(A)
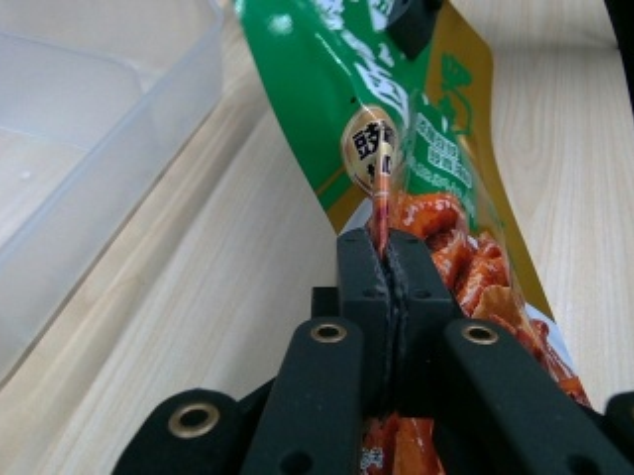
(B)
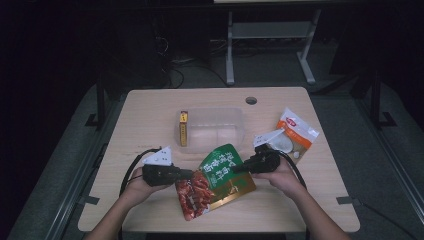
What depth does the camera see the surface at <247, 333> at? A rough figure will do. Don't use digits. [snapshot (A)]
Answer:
eighteen centimetres
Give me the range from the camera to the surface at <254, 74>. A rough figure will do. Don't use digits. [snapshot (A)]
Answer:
twenty-nine centimetres
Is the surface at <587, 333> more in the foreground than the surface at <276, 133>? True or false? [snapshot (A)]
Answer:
true
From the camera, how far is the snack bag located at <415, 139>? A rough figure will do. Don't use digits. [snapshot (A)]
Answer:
thirteen centimetres
